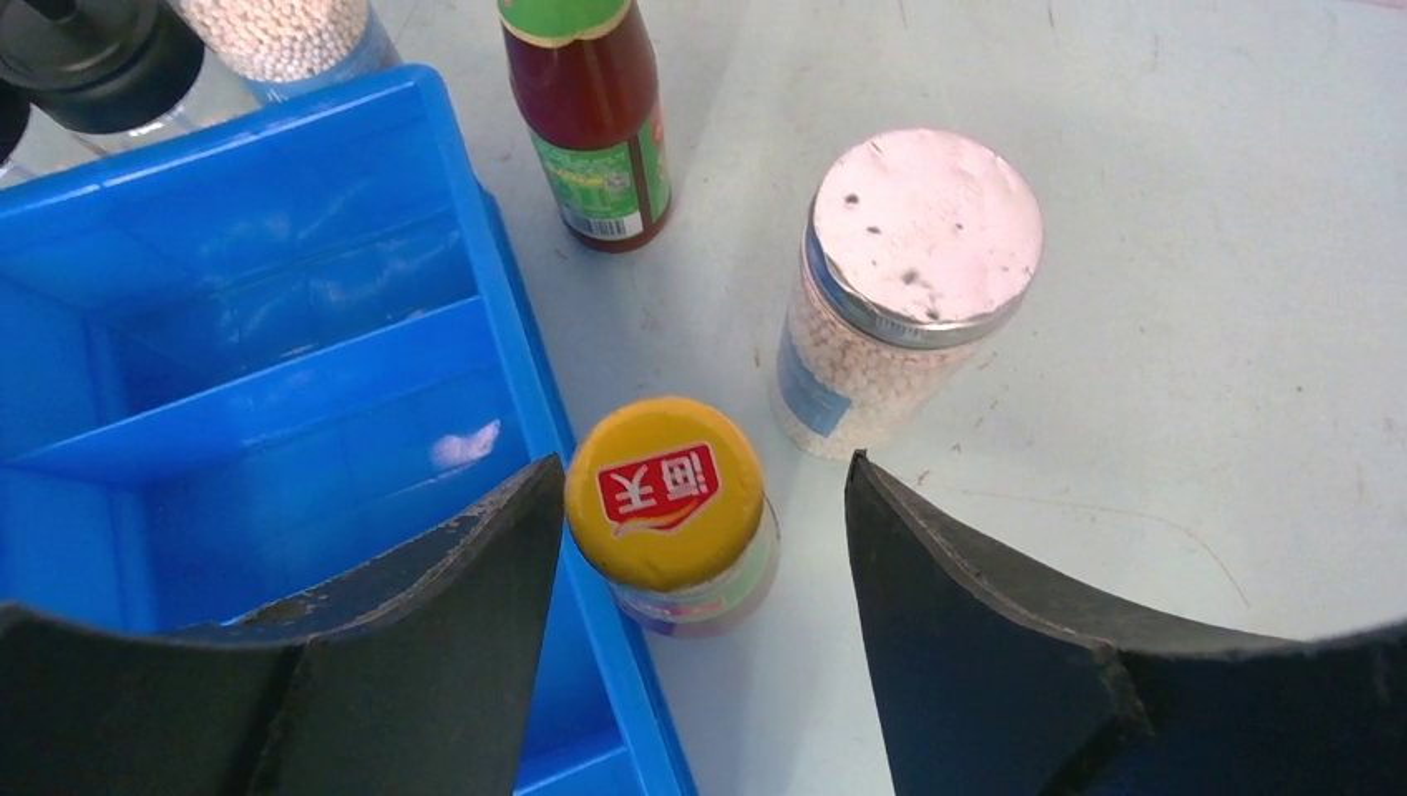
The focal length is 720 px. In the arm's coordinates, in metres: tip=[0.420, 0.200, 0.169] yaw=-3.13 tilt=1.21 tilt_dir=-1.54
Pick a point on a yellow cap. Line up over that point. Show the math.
Yellow cap: pixel (664, 488)
Going straight down, the gripper lands at: (701, 478)
Offset right in the picture ≈ -0.005 m
Offset up in the picture ≈ -0.009 m
Picture right, in the arm's axes = (cos(yaw), sin(yaw)) = (cos(-3.13), sin(-3.13)) = (-1.000, -0.012)
Picture up, in the arm's axes = (-sin(yaw), cos(yaw)) = (0.012, -1.000)
Move = offset right × picture right + offset up × picture up = -0.005 × (-1.000, -0.012) + (-0.009) × (0.012, -1.000) = (0.005, 0.009) m
New position = tip + move = (0.420, 0.200) + (0.005, 0.009) = (0.425, 0.209) m
Distance to move = √(0.005² + 0.009²) = 0.010 m
Lined up to begin with (within 0.02 m)? 0.010 < 0.02, so yes
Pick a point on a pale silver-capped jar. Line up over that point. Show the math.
Pale silver-capped jar: pixel (910, 284)
Going straight down, the gripper lands at: (701, 478)
Offset right in the picture ≈ 0.049 m
Offset up in the picture ≈ 0.048 m
Picture right, in the arm's axes = (cos(yaw), sin(yaw)) = (cos(-3.13), sin(-3.13)) = (-1.000, -0.012)
Picture up, in the arm's axes = (-sin(yaw), cos(yaw)) = (0.012, -1.000)
Move = offset right × picture right + offset up × picture up = 0.049 × (-1.000, -0.012) + 0.048 × (0.012, -1.000) = (-0.048, -0.049) m
New position = tip + move = (0.420, 0.200) + (-0.048, -0.049) = (0.372, 0.151) m
Distance to move = √((-0.048)² + (-0.049)²) = 0.069 m
Lined up to begin with (within 0.02 m)? 0.069 ≥ 0.02, so no
